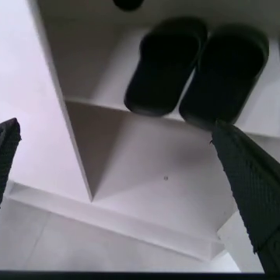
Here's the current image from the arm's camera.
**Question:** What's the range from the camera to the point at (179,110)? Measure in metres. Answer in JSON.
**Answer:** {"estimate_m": 0.325}

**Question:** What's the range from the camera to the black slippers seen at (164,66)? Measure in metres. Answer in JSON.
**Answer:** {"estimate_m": 0.354}

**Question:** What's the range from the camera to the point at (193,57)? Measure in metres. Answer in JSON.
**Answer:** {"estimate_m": 0.362}

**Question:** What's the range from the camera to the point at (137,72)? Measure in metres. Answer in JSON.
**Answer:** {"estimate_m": 0.352}

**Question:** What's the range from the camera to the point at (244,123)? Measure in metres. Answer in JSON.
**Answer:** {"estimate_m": 0.319}

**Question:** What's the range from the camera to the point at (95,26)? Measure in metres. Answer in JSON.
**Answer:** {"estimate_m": 0.426}

